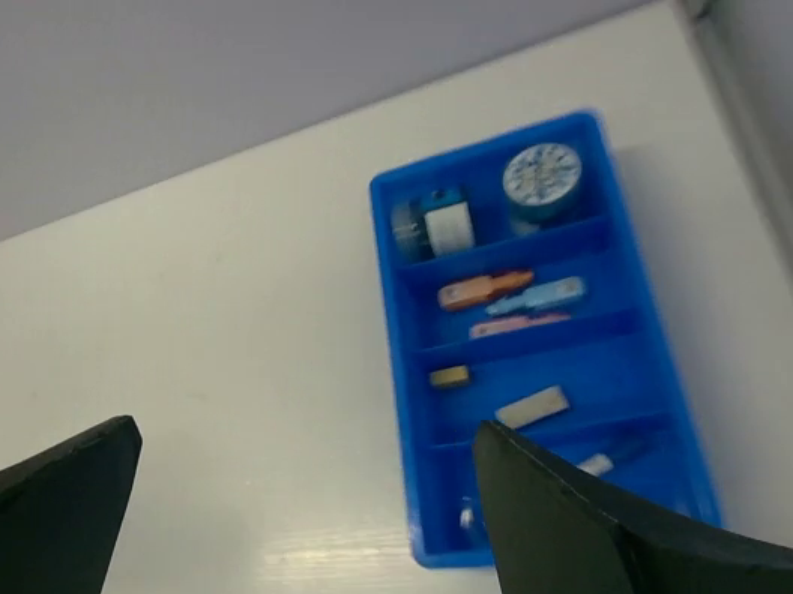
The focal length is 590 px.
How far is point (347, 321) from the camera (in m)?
0.604
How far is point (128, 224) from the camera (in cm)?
78.6
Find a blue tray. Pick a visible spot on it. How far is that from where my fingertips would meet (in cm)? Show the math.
Where the fingertips would meet: at (302, 431), depth ≈ 14.9 cm
Blue tray: at (607, 356), depth ≈ 49.3 cm
Forward = object depth − fingertip depth = 49.3 − 14.9 = 34.4 cm
Right of the fingertips ≈ 24.3 cm
Down from the fingertips ≈ -1.9 cm
Total distance = √(forward² + right² + down²) = √(34.4² + 24.3² + (-1.9)²) = 42.2 cm
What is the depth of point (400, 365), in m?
0.475
